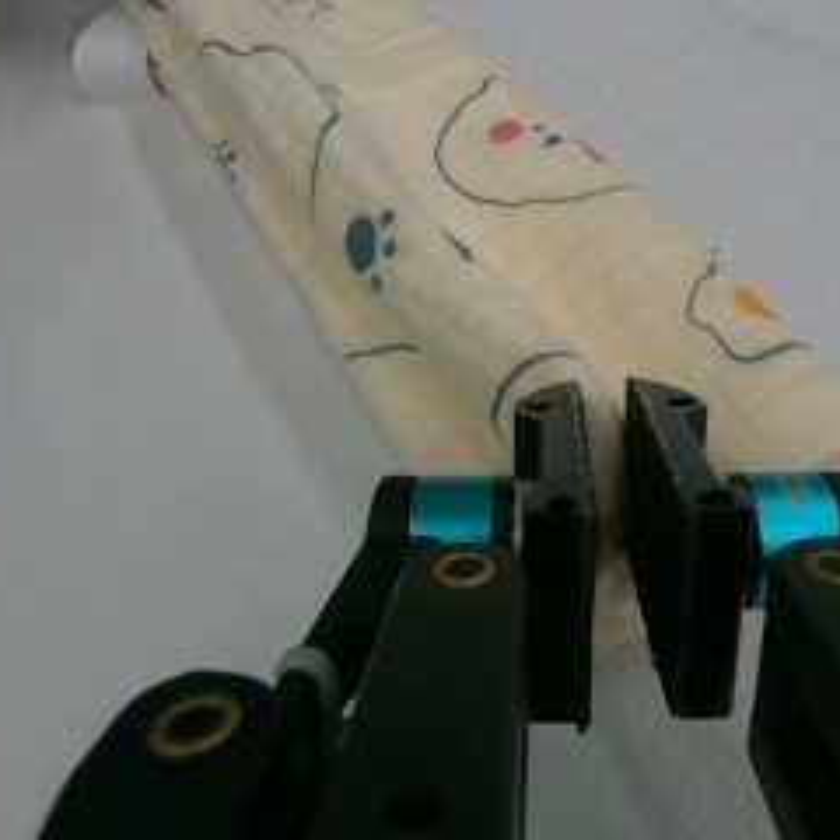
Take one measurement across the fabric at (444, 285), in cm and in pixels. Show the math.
Actual span ≈ 7.5 cm
Endpoints: (356, 382), (580, 136)
Span in pixels = √((580 - 356)² + (382 - 136)²) = 333 px
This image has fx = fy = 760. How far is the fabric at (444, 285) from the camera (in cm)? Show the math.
Distance = focal length × actual span / span in pixels = 760 × 7.5 / 333 = 17.1 cm
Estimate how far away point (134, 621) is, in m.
0.14
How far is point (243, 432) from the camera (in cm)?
16.1
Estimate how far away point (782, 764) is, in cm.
6.9
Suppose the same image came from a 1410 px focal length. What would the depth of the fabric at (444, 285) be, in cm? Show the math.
Distance = focal length × actual span / span in pixels = 1410 × 7.5 / 333 = 31.8 cm
